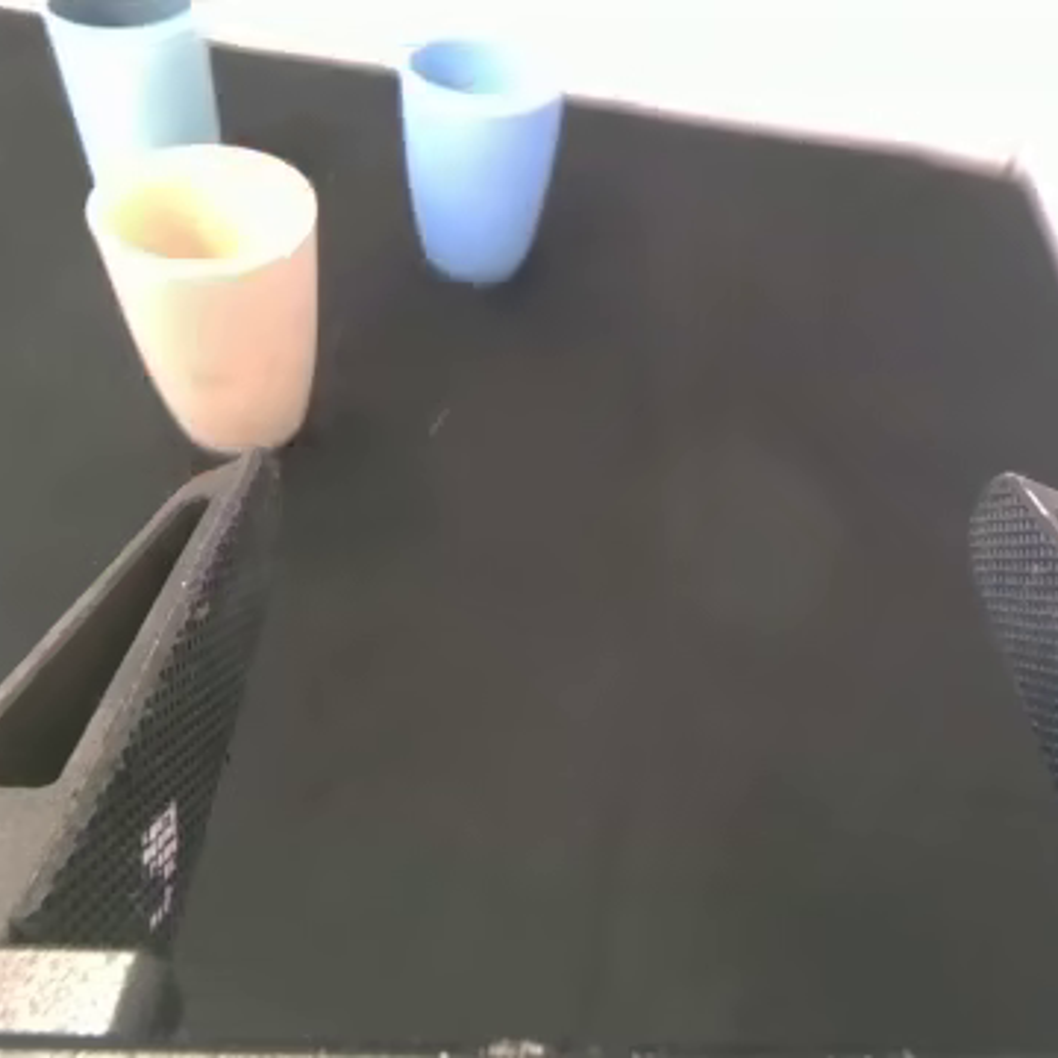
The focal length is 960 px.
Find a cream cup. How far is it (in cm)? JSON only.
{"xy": [216, 289], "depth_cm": 33.0}
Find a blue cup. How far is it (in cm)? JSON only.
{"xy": [480, 154], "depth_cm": 43.1}
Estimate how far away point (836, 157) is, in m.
0.643
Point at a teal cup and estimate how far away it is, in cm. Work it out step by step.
Pixel: (133, 69)
Edges: (67, 90), (207, 48)
Size in pixels = √((207 - 67)² + (90 - 48)²) = 146 px
Real size ≈ 6.8 cm
Depth = focal length × real size / size in pixels = 960 × 6.8 / 146 = 44.7 cm
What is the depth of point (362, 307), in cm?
48.1
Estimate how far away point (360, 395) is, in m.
0.439
